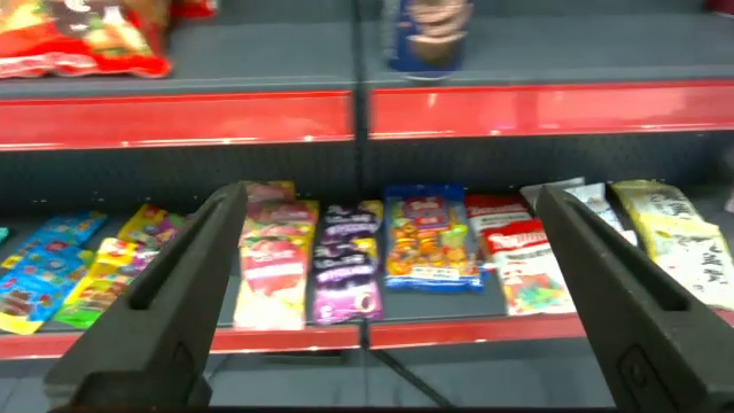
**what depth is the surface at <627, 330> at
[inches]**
3.3 inches

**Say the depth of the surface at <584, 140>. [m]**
0.733 meters

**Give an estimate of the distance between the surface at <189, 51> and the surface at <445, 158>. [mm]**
504 millimeters

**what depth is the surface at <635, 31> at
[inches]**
14.5 inches

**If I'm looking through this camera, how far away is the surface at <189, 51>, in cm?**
35.7 centimeters

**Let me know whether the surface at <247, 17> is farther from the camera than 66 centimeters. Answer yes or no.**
no

